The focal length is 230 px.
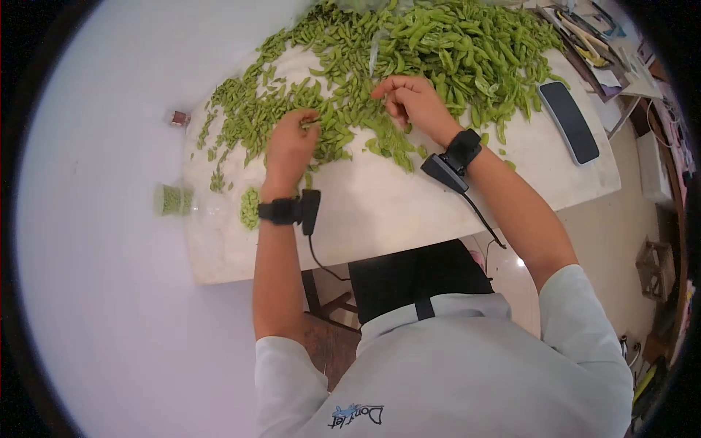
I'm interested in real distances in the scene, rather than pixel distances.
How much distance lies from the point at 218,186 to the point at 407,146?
1.673 feet

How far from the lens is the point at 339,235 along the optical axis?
1.325 ft

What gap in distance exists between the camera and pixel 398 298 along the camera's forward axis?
434mm

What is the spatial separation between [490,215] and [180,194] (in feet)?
2.526

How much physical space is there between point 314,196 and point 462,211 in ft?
0.755

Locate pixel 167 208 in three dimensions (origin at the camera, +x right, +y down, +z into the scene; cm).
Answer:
(-56.9, -6.1, 48.0)

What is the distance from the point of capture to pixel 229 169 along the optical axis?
51.5 cm

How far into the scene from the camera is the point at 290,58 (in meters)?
0.440

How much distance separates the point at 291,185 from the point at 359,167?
126mm

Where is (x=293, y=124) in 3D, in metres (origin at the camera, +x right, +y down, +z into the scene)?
(-0.099, -0.156, 0.298)

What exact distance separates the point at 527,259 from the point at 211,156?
0.798m

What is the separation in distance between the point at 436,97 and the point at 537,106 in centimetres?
21.2

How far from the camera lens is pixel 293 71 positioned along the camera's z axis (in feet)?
1.422

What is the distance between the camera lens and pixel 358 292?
490 millimetres

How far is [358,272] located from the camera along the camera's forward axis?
0.489m

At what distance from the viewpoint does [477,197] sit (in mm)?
289

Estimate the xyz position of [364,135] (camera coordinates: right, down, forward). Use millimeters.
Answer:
(8, -166, 372)

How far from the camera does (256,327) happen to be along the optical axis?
28.7 centimetres
